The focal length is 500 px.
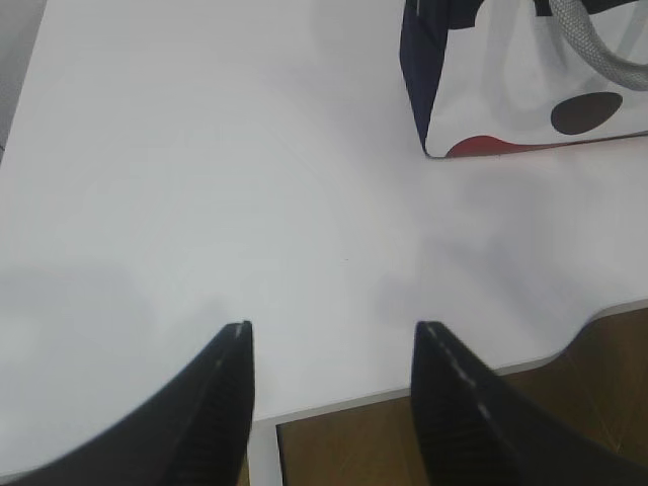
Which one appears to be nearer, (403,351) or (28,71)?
(403,351)

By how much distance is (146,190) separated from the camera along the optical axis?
420 millimetres

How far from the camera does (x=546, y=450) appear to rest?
6.8 cm

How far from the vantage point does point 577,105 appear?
0.370 meters

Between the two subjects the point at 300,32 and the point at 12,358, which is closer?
the point at 12,358

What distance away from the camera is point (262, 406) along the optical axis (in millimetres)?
307

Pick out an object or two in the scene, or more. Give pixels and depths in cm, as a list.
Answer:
- lunch bag (506, 112): 37.4 cm

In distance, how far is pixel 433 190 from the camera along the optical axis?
0.415 metres

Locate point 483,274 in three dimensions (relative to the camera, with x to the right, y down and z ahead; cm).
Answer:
(11.3, 3.4, 36.4)

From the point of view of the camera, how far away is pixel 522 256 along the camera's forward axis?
373 millimetres

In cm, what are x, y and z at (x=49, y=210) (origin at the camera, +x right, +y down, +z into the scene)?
(-22.7, -1.5, 40.8)

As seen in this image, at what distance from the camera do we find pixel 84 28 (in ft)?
1.901

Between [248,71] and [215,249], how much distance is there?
9.09 inches

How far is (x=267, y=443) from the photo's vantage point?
1.046ft

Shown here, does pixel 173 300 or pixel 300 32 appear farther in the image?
pixel 300 32

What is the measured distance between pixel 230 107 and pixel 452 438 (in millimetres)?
443

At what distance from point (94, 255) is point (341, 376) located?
209mm

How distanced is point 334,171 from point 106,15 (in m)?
0.376
